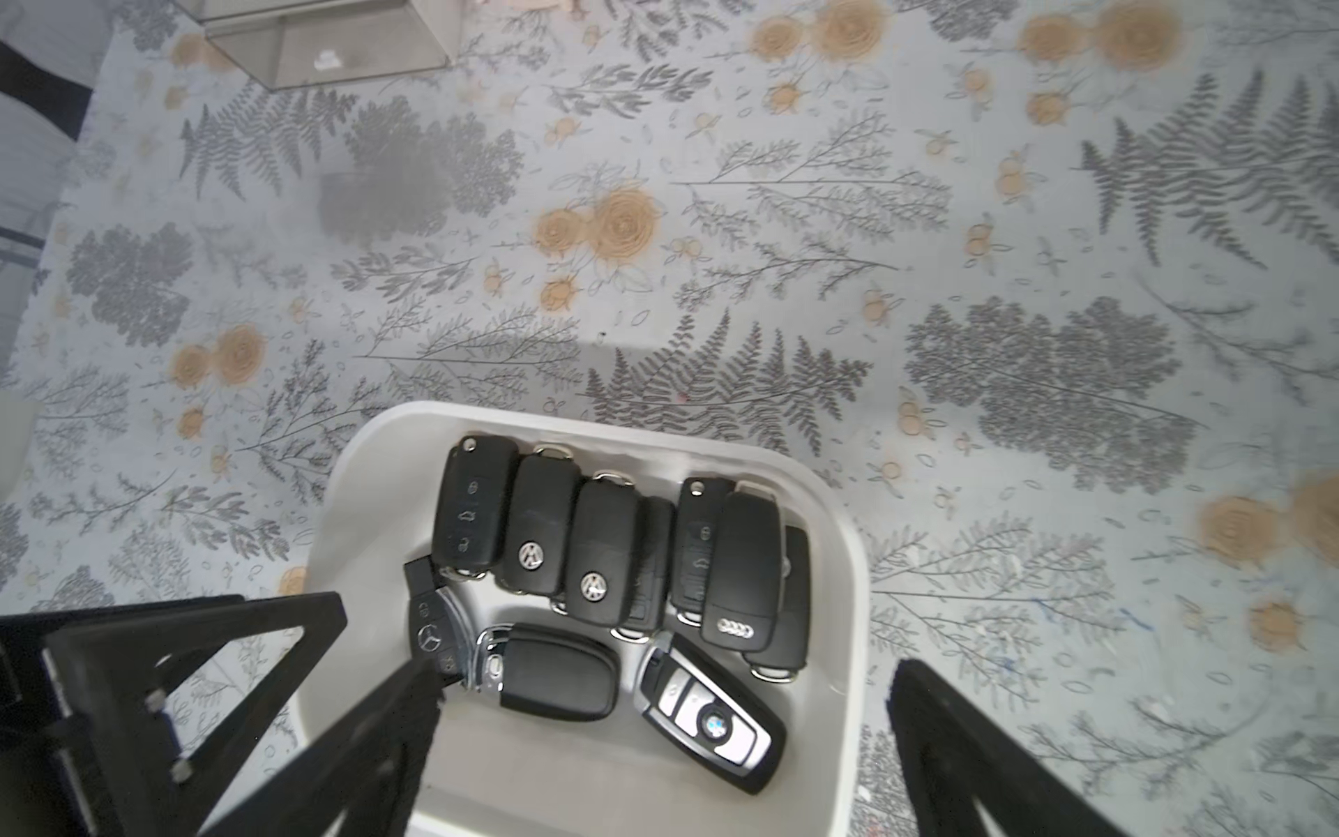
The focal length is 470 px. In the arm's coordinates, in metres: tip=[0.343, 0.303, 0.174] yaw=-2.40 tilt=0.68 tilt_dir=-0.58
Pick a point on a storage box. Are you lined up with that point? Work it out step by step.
Storage box: pixel (845, 580)
Where the gripper would land if lowered straight down: (717, 594)
Error right in the picture: about 0.052 m
Error up in the picture: about 0.009 m
Picture right, in the arm's axes = (cos(yaw), sin(yaw)) = (cos(-2.40), sin(-2.40)) = (-0.737, -0.675)
Picture up, in the arm's axes = (-sin(yaw), cos(yaw)) = (0.675, -0.737)
Move = error right * picture right + error up * picture up = 0.052 * (-0.737, -0.675) + 0.009 * (0.675, -0.737) = (-0.032, -0.042) m
New position = tip + move = (0.343, 0.303) + (-0.032, -0.042) = (0.311, 0.261) m
Length of the move = sqrt((-0.032)^2 + (-0.042)^2) = 0.053 m
Lined up (within 0.02 m)? 0.053 >= 0.02, so no
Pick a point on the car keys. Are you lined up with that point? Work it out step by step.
Car keys: pixel (559, 681)
Where the gripper would land if lowered straight down: (717, 594)
Error right in the picture: about -0.084 m
Error up in the picture: about -0.046 m
Picture right, in the arm's axes = (cos(yaw), sin(yaw)) = (cos(-2.40), sin(-2.40)) = (-0.737, -0.675)
Picture up, in the arm's axes = (-sin(yaw), cos(yaw)) = (0.675, -0.737)
Move = error right * picture right + error up * picture up = -0.084 * (-0.737, -0.675) + (-0.046) * (0.675, -0.737) = (0.031, 0.091) m
New position = tip + move = (0.343, 0.303) + (0.031, 0.091) = (0.374, 0.394) m
Length of the move = sqrt(0.031^2 + 0.091^2) = 0.096 m
Lined up (within 0.02 m)? 0.096 >= 0.02, so no
